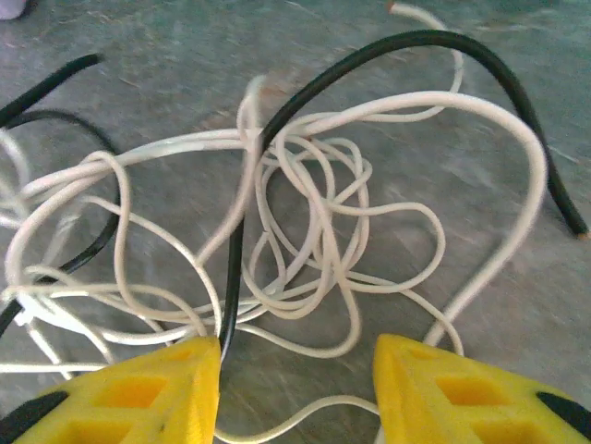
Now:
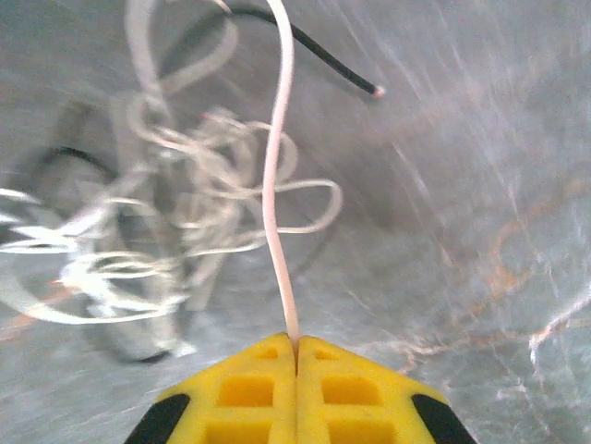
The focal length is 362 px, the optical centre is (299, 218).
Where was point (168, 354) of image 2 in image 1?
out of view
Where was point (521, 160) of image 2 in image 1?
out of view
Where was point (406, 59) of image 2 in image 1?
out of view
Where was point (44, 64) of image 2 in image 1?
[336, 315]
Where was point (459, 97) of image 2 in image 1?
out of view
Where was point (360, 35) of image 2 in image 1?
out of view
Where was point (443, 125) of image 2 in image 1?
out of view
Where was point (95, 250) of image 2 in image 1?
out of view
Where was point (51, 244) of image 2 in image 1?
out of view
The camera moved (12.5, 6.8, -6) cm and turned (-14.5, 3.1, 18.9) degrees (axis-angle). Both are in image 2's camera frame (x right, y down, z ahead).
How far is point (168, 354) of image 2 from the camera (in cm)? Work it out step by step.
In image 1: out of view, so can't triangulate
Depth ≈ 17.0 cm
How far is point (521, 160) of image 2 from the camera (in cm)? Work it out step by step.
In image 1: out of view, so can't triangulate
Depth ≈ 13.7 cm
